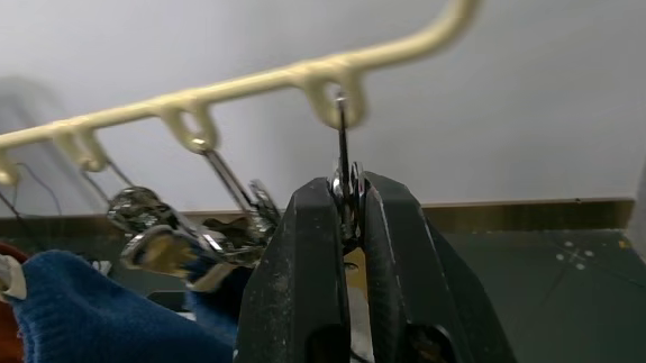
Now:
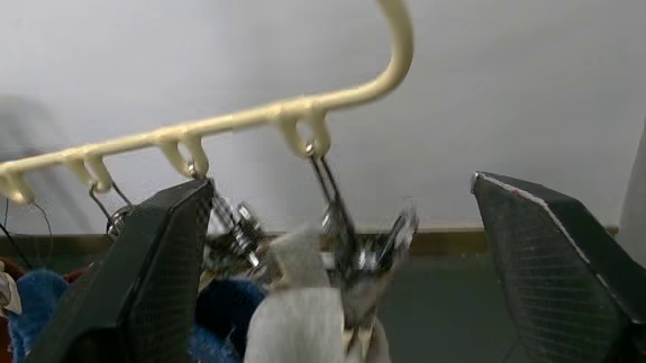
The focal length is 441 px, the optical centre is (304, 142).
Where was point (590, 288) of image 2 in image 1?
on the gripper
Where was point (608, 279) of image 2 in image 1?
on the gripper
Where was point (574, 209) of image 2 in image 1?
on the gripper
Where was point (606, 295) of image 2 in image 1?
on the gripper
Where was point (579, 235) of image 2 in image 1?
on the gripper
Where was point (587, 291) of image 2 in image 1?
on the gripper
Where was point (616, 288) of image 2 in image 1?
on the gripper
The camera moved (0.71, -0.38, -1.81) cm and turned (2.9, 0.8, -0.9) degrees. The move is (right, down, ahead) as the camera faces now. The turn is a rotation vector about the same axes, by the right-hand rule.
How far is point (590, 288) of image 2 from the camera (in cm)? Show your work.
In image 1: it moves with the camera, so can't triangulate
Estimated depth ~ 6.5 cm
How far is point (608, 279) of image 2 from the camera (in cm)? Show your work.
In image 1: it moves with the camera, so can't triangulate
Estimated depth ~ 6.3 cm
